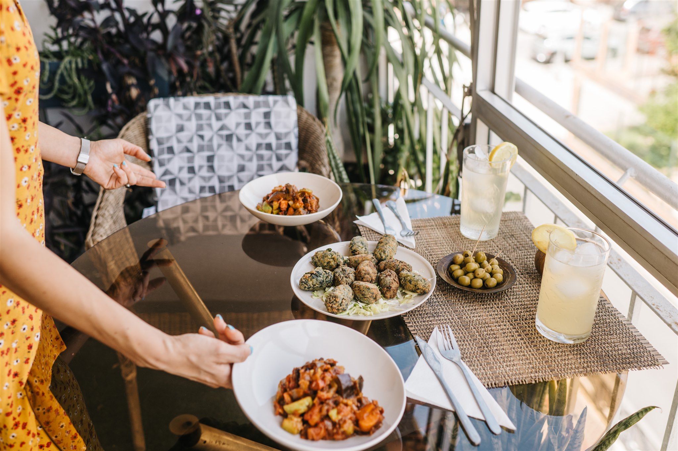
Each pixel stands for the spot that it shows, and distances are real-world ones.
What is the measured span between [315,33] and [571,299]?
1758 mm

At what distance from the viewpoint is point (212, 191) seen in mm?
2004

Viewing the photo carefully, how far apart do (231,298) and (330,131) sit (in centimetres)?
184

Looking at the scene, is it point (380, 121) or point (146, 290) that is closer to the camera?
point (146, 290)

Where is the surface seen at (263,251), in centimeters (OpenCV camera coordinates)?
(-19, 6, 120)

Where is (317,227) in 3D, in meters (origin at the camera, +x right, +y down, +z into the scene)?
(-0.06, 0.01, 1.30)

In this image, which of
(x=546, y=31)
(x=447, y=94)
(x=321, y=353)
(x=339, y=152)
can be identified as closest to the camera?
(x=321, y=353)

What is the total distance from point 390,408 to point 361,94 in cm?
183

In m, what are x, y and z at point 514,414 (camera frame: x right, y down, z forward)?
(0.26, 0.28, 0.74)

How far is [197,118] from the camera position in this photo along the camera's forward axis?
1942 mm

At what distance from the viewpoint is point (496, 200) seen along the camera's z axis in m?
1.18

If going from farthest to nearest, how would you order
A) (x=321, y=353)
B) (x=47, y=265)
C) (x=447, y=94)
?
(x=447, y=94)
(x=321, y=353)
(x=47, y=265)

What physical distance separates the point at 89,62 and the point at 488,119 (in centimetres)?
186

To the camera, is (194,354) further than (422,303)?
No

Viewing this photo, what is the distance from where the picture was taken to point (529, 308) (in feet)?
3.16

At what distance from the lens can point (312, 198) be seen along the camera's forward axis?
4.29ft

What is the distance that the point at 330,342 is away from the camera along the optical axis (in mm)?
810

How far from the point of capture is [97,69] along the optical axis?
7.70 feet

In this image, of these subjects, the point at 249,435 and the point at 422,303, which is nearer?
the point at 249,435

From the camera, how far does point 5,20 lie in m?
0.70

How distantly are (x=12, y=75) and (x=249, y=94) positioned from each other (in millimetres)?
1422

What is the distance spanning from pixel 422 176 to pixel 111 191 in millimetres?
1412

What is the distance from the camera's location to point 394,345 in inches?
34.4
